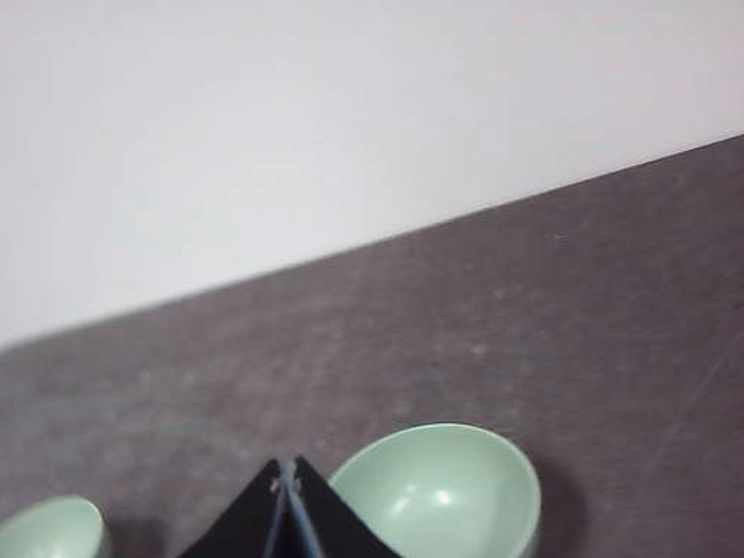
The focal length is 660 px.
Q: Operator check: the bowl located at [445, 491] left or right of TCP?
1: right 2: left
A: 1
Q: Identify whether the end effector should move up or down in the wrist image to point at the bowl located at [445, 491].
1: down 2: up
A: 1
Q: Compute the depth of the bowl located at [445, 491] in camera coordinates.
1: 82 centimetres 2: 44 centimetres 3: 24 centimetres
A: 2
